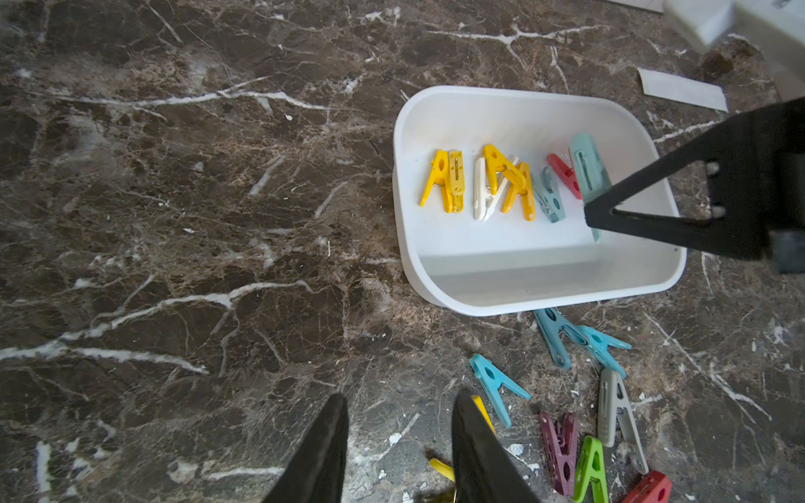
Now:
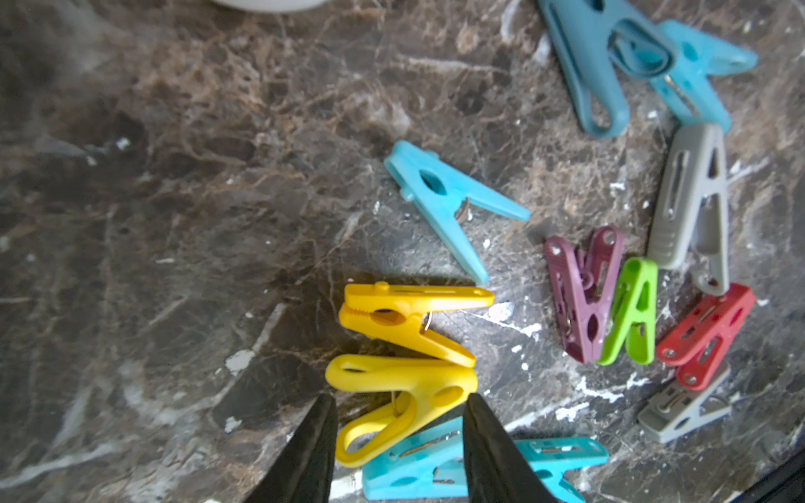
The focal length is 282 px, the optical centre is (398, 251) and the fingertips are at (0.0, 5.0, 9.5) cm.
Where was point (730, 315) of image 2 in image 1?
[657, 492]
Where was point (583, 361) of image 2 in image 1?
[564, 494]
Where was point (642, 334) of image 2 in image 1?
[600, 488]
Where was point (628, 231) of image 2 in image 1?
[584, 419]
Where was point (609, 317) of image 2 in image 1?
[577, 468]
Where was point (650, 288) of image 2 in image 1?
[599, 456]
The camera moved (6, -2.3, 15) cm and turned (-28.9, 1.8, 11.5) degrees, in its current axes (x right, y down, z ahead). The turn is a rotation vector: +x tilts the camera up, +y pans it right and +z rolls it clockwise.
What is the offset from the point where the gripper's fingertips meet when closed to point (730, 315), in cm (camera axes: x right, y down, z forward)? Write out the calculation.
In image 1: (657, 492)
Lens distortion: small
With the camera's turn undone = (657, 492) rotated by (28.9, -1.8, -11.5) degrees = (615, 267)
Disparity in x = 615 - 730 = -115 px
Pixels from centre = 615 - 398 = 217 px
Depth = (focal length * move right - pixels from centre * move ahead) / disparity = (282 * 6 - 217 * 15) / (-115) = (1692 - 3255) / (-115) = -1563 / (-115) = 13.6 cm
Right of the camera ≈ 16.1 cm
Down from the camera ≈ 2.9 cm
From the fingertips = (right, down, depth) - fingertips = (16.1, 2.9, 13.6) - (0.0, 5.0, 9.5) = (16.1, -2.1, 4.1) cm
Would closing now pinch that exact spot? no
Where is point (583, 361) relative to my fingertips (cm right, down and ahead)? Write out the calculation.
In image 1: (564, 494)
Lens distortion: small, but non-square pixels can throw off triangulation
Estimated depth ≈ 12.2 cm
Right of the camera ≈ 8.0 cm
Down from the camera ≈ 4.5 cm
From the fingertips = (right, down, depth) - fingertips = (8.0, 4.5, 12.2) - (0.0, 5.0, 9.5) = (8.0, -0.5, 2.7) cm
Would closing now pinch that exact spot? no
